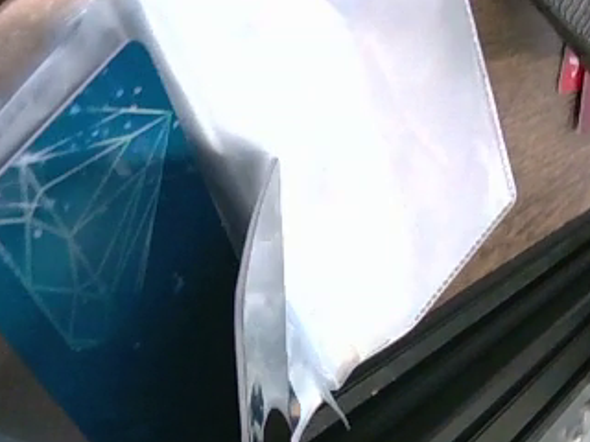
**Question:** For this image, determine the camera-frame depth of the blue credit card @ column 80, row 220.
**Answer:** 9.2 centimetres

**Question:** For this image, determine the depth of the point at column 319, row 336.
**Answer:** 14.0 centimetres

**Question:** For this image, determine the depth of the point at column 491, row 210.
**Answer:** 18.6 centimetres

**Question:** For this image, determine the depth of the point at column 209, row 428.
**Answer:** 12.0 centimetres

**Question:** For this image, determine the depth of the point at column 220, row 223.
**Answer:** 11.3 centimetres

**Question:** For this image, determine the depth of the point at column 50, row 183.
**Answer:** 8.7 centimetres

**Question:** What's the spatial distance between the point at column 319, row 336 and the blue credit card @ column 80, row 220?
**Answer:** 6.2 centimetres

